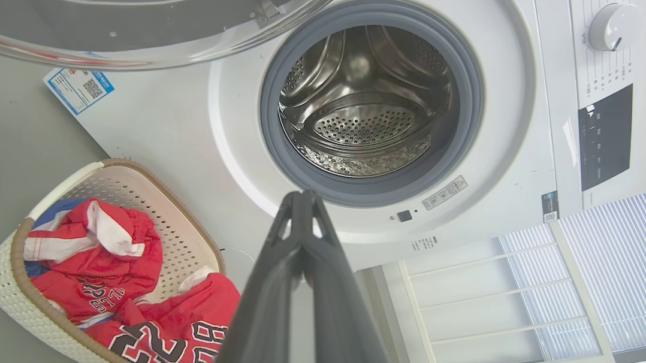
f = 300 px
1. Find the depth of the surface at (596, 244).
1631 millimetres
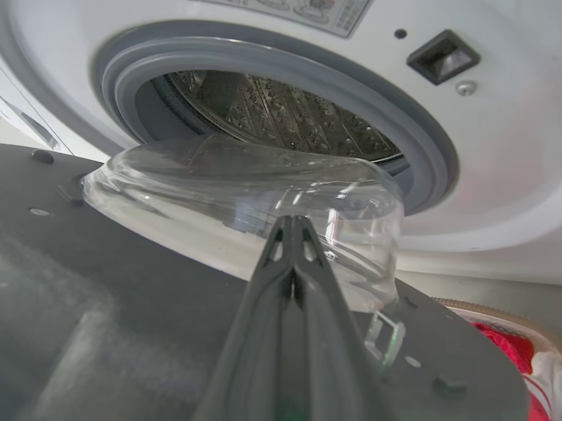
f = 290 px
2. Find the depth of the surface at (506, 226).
262 millimetres
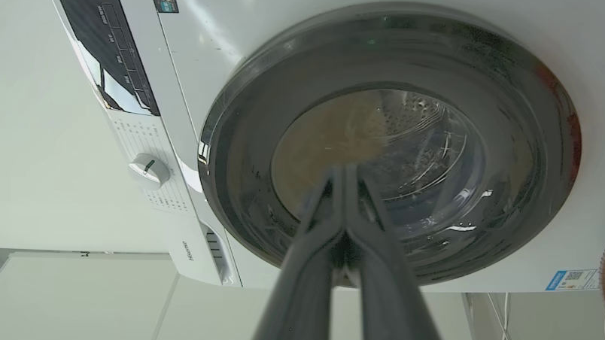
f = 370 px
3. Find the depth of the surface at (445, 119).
489 millimetres
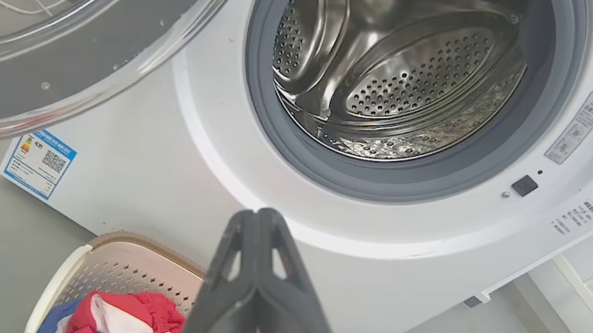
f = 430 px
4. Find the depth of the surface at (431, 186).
543 millimetres
